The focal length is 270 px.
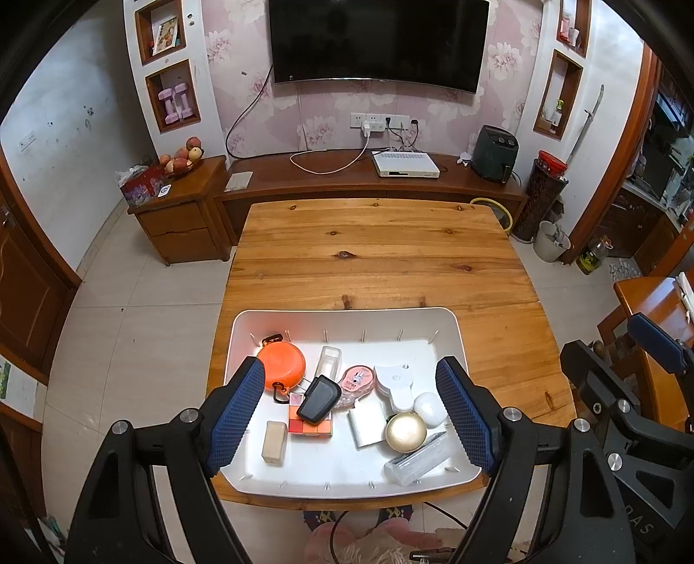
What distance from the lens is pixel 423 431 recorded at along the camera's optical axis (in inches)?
11.47

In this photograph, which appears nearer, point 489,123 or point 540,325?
point 540,325

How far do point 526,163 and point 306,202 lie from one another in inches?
62.19

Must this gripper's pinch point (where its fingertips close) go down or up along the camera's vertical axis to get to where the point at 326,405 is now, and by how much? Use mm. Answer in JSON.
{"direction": "down", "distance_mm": 100}

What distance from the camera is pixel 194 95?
3.055ft

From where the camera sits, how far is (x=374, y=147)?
1.414 m

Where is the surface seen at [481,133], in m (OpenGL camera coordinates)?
(0.753, 0.883, -1.178)

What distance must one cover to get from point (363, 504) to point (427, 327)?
0.924 feet

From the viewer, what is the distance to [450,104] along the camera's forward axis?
1.166m

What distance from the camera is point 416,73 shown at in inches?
38.63

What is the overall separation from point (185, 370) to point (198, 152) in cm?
107.8

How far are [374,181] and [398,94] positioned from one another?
1.813 feet

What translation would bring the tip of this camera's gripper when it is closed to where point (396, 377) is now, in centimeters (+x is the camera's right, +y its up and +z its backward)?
(6.8, -8.8, -22.7)

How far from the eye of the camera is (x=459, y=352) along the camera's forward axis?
0.329 meters

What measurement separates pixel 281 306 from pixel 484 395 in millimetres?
413

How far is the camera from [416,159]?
128.8cm

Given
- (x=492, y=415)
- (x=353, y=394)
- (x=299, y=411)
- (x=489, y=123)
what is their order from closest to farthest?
(x=492, y=415)
(x=299, y=411)
(x=353, y=394)
(x=489, y=123)

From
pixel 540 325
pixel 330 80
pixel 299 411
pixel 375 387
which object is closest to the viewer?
pixel 299 411

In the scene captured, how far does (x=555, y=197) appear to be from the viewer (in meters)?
1.184

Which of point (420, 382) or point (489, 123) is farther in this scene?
point (489, 123)

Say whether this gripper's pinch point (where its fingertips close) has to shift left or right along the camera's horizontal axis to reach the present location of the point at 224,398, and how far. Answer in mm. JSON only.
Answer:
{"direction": "left", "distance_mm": 45}

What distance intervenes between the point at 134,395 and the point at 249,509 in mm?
768

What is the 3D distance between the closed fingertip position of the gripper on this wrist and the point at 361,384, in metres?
0.240

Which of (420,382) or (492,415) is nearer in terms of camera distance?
(492,415)

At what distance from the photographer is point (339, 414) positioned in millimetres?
353

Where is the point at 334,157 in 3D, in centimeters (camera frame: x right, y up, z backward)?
(-7.6, 74.0, -135.8)

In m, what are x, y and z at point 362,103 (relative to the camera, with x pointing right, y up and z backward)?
(0.076, 1.007, -1.177)
